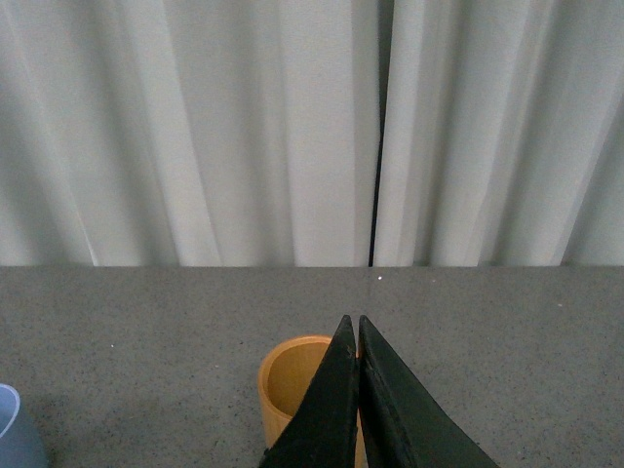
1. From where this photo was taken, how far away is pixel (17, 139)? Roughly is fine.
0.57 m
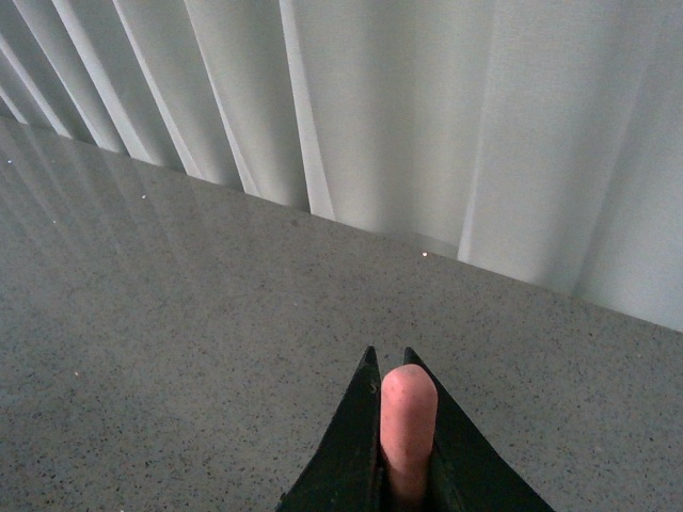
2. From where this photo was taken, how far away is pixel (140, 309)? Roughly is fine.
0.46 m
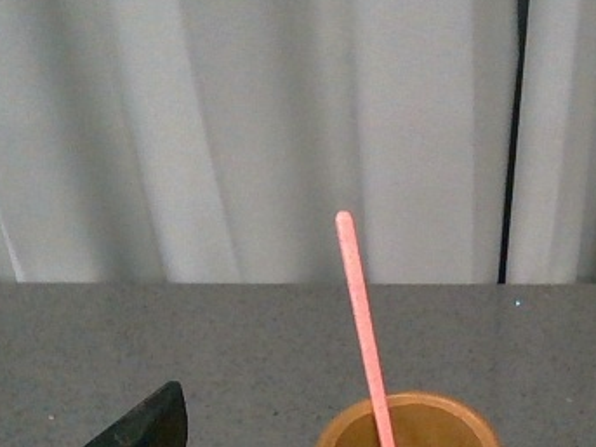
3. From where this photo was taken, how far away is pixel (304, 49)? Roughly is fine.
0.58 m
